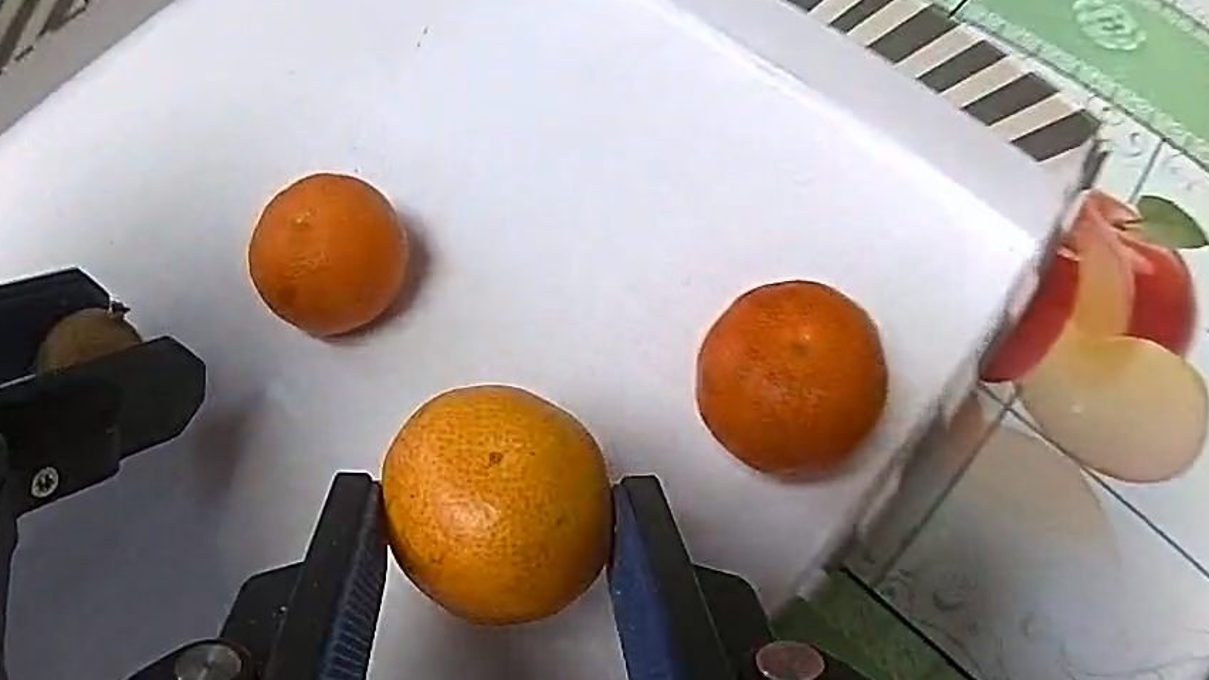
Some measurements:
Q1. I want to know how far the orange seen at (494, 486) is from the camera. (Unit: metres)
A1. About 0.107 metres from the camera.

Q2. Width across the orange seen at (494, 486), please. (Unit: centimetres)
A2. Looks like 2.9 centimetres.

